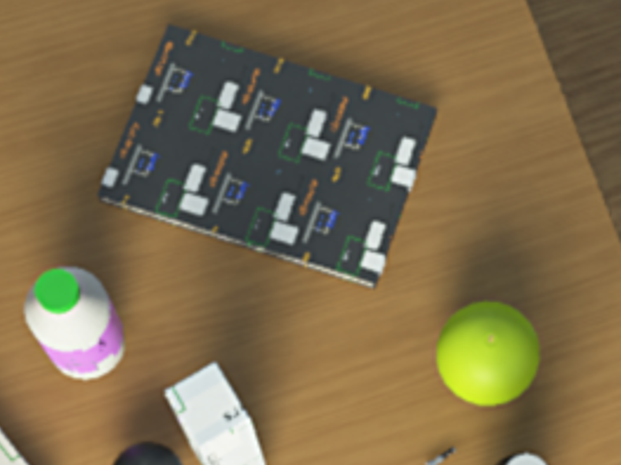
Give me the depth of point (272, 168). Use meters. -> 1.45 meters
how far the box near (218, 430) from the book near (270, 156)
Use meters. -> 0.32 meters
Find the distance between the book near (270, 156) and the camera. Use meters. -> 1.45 meters
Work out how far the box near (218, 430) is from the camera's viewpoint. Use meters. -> 1.20 meters
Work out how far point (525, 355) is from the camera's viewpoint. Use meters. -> 1.34 meters
